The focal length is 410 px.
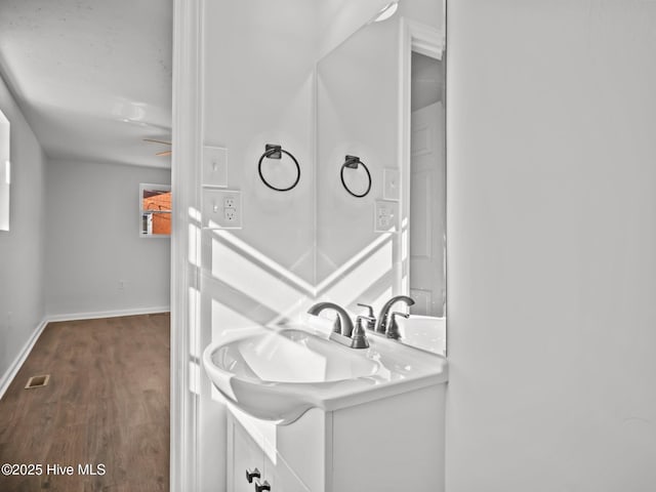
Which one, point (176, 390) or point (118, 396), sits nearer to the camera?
point (176, 390)

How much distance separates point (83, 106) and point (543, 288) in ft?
13.5

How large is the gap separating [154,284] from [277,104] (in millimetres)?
5523

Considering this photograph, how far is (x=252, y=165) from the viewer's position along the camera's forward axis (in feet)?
5.22

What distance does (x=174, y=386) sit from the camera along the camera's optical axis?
1.57 m

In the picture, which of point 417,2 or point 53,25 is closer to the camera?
point 417,2

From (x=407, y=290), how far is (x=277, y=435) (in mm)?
556

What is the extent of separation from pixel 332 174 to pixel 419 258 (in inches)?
23.5

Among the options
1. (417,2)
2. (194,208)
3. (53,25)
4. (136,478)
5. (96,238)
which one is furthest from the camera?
(96,238)

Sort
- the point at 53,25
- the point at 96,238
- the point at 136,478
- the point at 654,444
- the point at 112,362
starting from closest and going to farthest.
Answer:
the point at 654,444 < the point at 136,478 < the point at 53,25 < the point at 112,362 < the point at 96,238

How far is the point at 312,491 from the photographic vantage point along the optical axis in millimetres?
931

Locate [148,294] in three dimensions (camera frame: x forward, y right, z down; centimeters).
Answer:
(642, -280, 76)

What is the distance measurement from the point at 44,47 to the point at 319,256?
243 centimetres

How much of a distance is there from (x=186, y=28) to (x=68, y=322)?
17.9 ft

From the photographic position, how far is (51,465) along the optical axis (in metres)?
2.12

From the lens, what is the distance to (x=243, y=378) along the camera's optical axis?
98cm

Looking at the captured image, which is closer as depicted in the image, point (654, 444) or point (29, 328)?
point (654, 444)

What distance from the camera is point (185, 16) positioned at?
1.52 meters

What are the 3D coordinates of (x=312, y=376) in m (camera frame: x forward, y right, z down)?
(1.35, -0.05, 0.43)

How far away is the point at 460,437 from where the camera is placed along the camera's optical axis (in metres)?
1.04

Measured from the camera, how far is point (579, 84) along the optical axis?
790 mm

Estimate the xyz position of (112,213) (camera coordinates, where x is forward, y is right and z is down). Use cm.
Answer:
(611, -320, -48)

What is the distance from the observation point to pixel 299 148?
1707 mm
